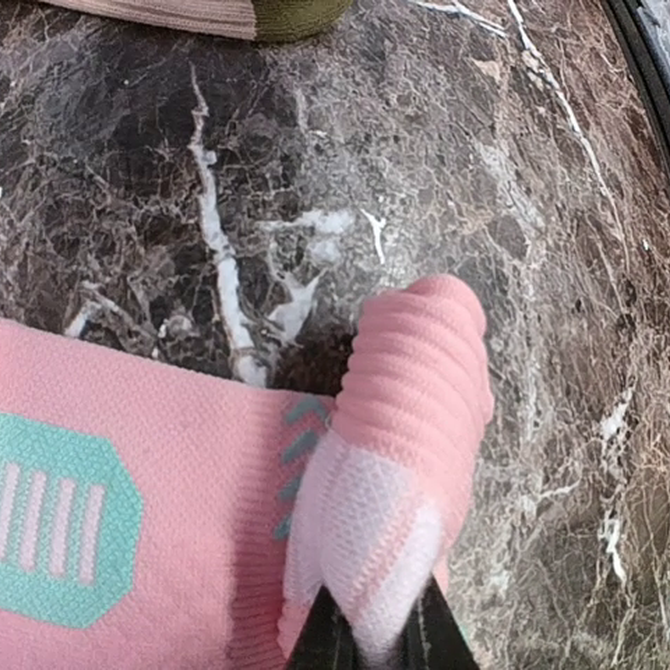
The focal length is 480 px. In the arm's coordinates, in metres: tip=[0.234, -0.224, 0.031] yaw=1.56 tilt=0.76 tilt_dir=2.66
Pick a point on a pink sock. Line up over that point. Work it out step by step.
Pink sock: at (385, 492)
Where the gripper would land: (344, 568)
Offset right in the image ≈ -0.007 m, after correcting for the viewing angle (in raw pixels, the point is right of the landing spot)
Offset up in the image ≈ 0.023 m
Image right, in the arm's axes = (cos(yaw), sin(yaw)) = (cos(1.56), sin(1.56)) = (0.011, 1.000)
Image up, in the arm's axes = (-sin(yaw), cos(yaw)) = (-1.000, 0.011)
Move = offset right · image right + offset up · image up = -0.007 · (0.011, 1.000) + 0.023 · (-1.000, 0.011) = (-0.023, -0.007) m
Goal = tip + move = (0.234, -0.224) + (-0.023, -0.007) = (0.211, -0.231) m
Distance to move = √((-0.023)² + (-0.007)²) = 0.024 m
Lined up to begin with (within 0.02 m)? 0.024 ≥ 0.02, so no
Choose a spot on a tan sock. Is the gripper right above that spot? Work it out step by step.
Tan sock: at (243, 20)
Where the gripper would land: (344, 568)
Offset right in the image ≈ -0.039 m
Offset up in the image ≈ 0.166 m
Image right, in the arm's axes = (cos(yaw), sin(yaw)) = (cos(1.56), sin(1.56)) = (0.011, 1.000)
Image up, in the arm's axes = (-sin(yaw), cos(yaw)) = (-1.000, 0.011)
Move = offset right · image right + offset up · image up = -0.039 · (0.011, 1.000) + 0.166 · (-1.000, 0.011) = (-0.166, -0.037) m
Goal = tip + move = (0.234, -0.224) + (-0.166, -0.037) = (0.068, -0.261) m
Distance to move = √((-0.166)² + (-0.037)²) = 0.170 m
Lined up (within 0.02 m)? 0.170 ≥ 0.02, so no
